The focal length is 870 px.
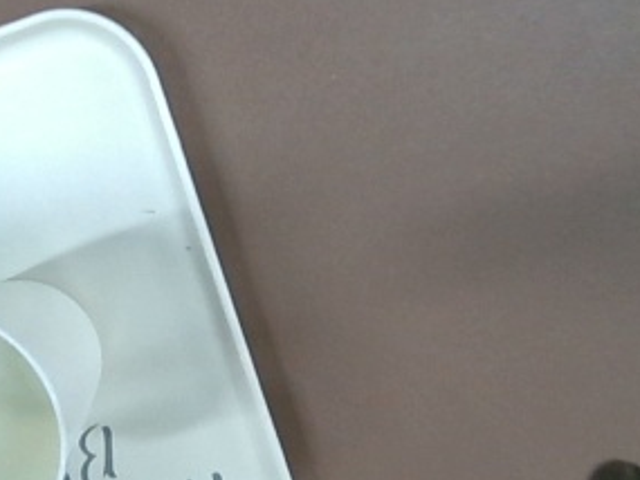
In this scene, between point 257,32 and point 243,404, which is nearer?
point 257,32

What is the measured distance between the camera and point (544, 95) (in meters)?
0.30

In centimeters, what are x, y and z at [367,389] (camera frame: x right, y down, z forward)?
(1.6, 5.4, 32.1)

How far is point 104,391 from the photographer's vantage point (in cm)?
31.9

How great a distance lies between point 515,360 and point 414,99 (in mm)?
99

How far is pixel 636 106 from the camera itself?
304 mm

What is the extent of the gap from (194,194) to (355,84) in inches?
2.66

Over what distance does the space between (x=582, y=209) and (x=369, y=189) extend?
0.241ft

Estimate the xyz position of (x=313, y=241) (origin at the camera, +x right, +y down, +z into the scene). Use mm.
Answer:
(-3, 0, 312)

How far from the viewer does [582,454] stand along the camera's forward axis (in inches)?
12.79

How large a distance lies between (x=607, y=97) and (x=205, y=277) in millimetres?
151

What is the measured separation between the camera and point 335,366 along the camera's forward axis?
0.32 metres

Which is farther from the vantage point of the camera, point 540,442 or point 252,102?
point 540,442

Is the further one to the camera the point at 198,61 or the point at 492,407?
the point at 492,407

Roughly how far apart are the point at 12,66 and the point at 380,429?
0.19 metres

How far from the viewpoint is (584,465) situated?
1.068 feet

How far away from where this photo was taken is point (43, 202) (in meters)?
0.31

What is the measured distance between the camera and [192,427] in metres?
0.32

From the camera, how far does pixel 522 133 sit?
306mm

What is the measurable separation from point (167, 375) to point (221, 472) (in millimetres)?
42

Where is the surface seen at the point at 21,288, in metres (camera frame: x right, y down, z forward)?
(-0.104, 0.017, 0.293)
